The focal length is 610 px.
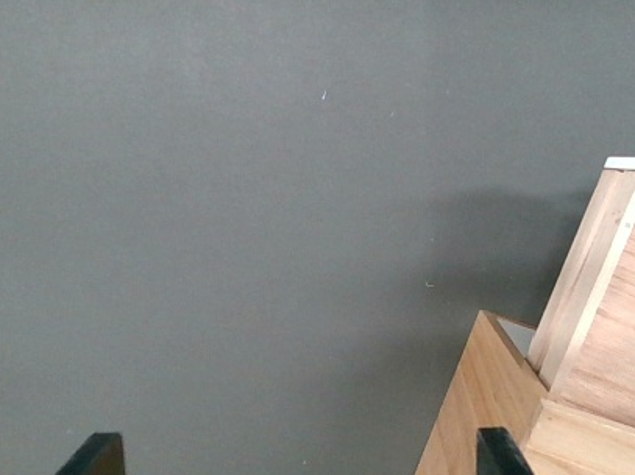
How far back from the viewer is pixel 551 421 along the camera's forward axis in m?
0.38

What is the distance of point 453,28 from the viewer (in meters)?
0.54

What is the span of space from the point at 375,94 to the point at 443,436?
329 mm

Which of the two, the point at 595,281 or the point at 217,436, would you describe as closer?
the point at 595,281

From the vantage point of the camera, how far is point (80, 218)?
60.1cm

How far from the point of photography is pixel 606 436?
1.239 ft

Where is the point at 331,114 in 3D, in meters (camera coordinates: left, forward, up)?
(-0.013, 0.564, 0.115)

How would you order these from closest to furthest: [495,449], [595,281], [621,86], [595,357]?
1. [495,449]
2. [595,281]
3. [595,357]
4. [621,86]

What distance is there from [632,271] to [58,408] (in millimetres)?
568

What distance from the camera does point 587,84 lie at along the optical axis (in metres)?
0.54

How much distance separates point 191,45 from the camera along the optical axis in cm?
56.1

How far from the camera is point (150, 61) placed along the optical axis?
1.859 feet

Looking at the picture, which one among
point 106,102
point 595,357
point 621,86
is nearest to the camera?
point 595,357

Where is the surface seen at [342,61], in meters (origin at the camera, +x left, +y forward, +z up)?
(-0.023, 0.554, 0.161)

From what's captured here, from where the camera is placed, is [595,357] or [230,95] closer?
[595,357]

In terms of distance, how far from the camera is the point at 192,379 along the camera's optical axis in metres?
0.62

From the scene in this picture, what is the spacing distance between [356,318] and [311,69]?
24.3 cm

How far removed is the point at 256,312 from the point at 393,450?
0.20 m

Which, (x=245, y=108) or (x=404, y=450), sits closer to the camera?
(x=245, y=108)

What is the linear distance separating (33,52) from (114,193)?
0.15 m

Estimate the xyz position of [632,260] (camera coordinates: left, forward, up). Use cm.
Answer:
(-23.7, 44.3, -1.8)

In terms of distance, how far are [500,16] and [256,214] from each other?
28.8 centimetres

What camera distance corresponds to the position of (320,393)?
0.62m
